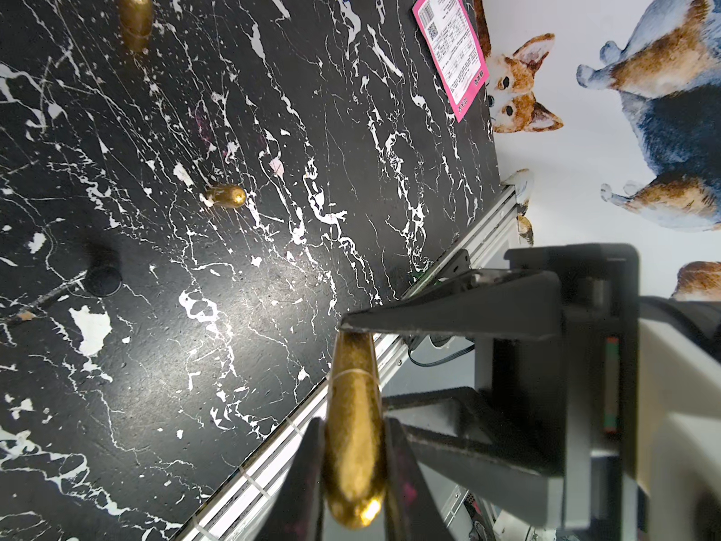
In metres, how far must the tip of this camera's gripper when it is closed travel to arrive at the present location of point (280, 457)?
0.36

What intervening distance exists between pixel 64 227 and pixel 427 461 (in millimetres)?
297

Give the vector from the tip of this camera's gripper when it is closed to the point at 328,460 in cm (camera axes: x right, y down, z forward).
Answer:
(-0.8, -0.3, -1.8)

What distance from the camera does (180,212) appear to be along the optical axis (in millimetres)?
279

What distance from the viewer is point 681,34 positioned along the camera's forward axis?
1.241ft

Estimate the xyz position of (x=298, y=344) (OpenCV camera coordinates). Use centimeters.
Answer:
(-7.8, 8.6, 38.3)

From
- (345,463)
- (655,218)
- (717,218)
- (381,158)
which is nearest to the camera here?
(345,463)

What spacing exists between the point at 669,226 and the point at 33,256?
0.80 meters

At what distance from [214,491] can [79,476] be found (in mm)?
133

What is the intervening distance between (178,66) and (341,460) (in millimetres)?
316

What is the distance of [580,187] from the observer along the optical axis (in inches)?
21.94

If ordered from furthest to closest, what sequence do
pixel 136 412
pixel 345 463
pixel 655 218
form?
pixel 655 218 → pixel 136 412 → pixel 345 463

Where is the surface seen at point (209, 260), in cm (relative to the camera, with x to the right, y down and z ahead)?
(-15.0, -0.9, 30.1)

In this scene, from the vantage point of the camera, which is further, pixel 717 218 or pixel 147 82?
pixel 717 218

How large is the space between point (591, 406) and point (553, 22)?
22.67 inches

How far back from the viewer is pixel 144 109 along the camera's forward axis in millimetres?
249

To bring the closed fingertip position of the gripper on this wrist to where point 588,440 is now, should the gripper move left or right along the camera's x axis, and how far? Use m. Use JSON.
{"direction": "right", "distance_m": 0.076}

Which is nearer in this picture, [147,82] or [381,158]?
[147,82]

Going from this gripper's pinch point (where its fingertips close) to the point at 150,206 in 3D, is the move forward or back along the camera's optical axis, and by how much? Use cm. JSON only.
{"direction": "forward", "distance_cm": 16.7}

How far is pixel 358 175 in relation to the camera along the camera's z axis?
0.39 m

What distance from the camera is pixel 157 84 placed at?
9.87 inches

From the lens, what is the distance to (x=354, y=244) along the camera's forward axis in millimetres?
409

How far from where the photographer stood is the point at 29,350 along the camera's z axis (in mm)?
233

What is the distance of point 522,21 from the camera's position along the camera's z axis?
479 millimetres

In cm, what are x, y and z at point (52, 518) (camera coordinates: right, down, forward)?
(-26.3, 19.9, 26.1)

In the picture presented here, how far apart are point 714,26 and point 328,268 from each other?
1.773 ft

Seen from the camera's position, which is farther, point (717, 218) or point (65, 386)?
point (717, 218)
